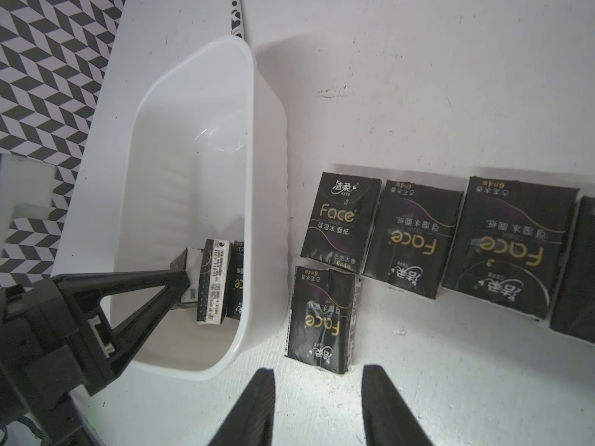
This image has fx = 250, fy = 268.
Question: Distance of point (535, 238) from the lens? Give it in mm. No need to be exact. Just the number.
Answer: 121

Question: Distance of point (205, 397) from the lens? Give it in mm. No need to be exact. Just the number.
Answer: 229

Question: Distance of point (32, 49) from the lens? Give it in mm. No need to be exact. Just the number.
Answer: 419

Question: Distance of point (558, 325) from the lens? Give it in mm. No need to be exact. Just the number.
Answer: 112

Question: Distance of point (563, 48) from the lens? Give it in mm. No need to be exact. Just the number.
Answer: 148

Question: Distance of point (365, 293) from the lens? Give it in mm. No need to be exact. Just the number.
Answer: 176

